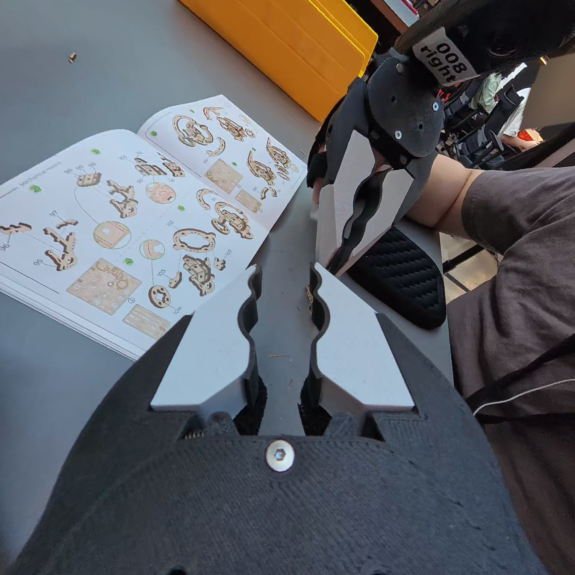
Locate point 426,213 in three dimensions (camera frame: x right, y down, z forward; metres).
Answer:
(0.230, -0.123, 0.398)

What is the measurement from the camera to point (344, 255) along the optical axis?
181mm

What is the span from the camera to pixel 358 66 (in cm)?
32.9

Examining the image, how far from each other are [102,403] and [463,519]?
83 mm

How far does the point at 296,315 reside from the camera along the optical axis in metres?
0.214

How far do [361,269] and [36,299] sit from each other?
257 millimetres

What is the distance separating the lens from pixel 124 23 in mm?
267

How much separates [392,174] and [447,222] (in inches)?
11.59

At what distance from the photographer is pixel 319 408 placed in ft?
0.600

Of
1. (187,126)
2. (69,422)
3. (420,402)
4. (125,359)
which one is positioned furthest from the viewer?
(187,126)

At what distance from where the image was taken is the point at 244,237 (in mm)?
201

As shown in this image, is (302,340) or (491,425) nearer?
(302,340)

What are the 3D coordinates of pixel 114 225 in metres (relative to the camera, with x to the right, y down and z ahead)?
(-0.114, -0.041, 0.159)

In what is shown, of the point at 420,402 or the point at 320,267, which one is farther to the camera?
the point at 320,267

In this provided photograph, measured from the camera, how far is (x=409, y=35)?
167 mm

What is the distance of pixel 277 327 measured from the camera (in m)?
0.199

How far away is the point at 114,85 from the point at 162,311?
0.226 m
